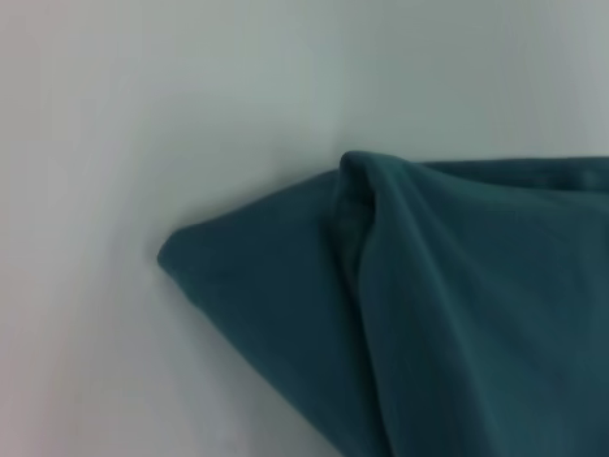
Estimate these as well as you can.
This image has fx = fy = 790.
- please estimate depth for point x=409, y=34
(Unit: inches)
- Roughly 12.6 in
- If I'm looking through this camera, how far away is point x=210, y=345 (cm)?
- Roughly 24.8 cm
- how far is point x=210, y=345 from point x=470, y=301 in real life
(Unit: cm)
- Roughly 9.4 cm
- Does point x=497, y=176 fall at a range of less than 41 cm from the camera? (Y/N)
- Y
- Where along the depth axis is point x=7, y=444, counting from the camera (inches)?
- Roughly 8.6 in
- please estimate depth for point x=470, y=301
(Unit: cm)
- Roughly 28.1 cm
